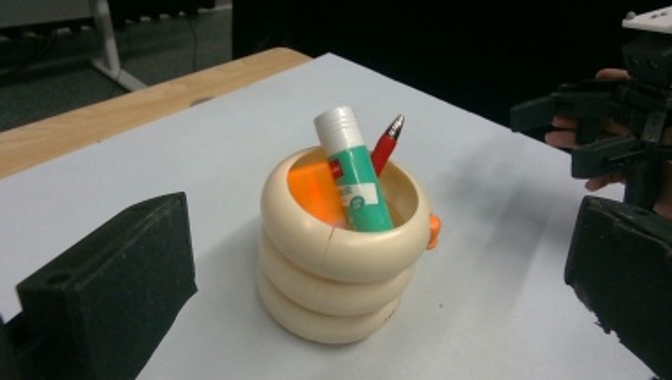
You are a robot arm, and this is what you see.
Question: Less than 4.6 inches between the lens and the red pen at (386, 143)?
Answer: No

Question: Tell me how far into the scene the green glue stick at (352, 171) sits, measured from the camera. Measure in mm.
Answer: ~218 millimetres

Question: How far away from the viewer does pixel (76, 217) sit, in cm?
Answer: ~29 centimetres

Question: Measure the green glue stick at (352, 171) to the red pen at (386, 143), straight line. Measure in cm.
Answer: ~3 centimetres

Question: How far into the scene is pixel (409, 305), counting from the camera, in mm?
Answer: ~285 millimetres

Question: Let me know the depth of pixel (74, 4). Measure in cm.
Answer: ~149 centimetres

